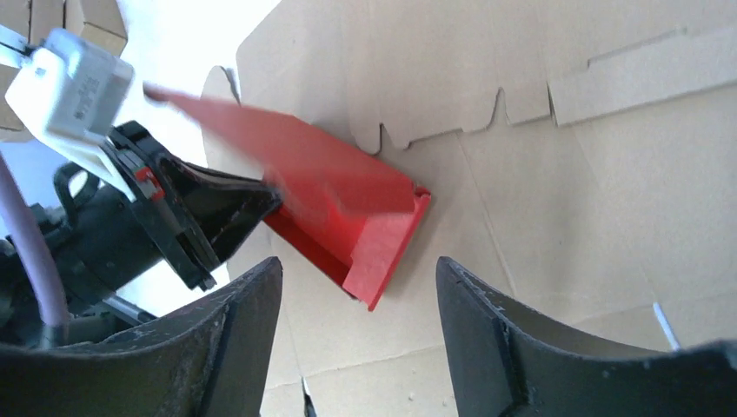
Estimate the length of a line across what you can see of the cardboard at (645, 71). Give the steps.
Actual size ~ 2.8 cm
Endpoints: (639, 47), (653, 102)
Size in pixels = sqrt((653 - 639)**2 + (102 - 47)**2) = 57 px
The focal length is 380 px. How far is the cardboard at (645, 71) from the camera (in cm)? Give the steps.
Distance = focal length * actual size / size in pixels = 380 * 2.8 / 57 = 18.7 cm
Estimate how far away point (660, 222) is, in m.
0.173
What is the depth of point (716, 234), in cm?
16.2
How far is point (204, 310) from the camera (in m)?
0.089
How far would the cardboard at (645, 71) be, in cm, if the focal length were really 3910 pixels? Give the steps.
Distance = focal length * actual size / size in pixels = 3910 * 2.8 / 57 = 192.1 cm
